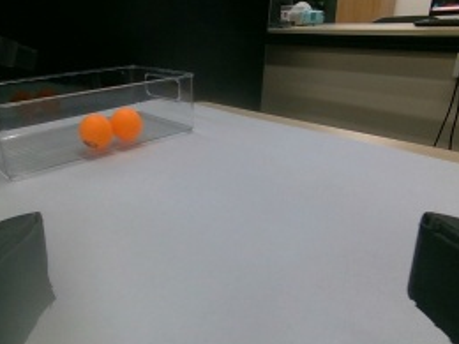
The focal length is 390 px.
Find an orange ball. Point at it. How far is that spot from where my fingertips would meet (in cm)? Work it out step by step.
Where the fingertips would meet: pixel (223, 223), depth ~ 11.2 cm
Orange ball: pixel (127, 126), depth ~ 45.3 cm
Ahead = object depth - fingertip depth = 45.3 - 11.2 = 34.1 cm
Right of the fingertips ~ -8.6 cm
Down from the fingertips ~ -9.5 cm
Total distance = sqrt(ahead**2 + right**2 + down**2) = sqrt(34.1**2 + (-8.6)**2 + (-9.5)**2) = 36.4 cm
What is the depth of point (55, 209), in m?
0.336
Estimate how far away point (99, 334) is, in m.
0.202
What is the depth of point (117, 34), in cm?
95.6
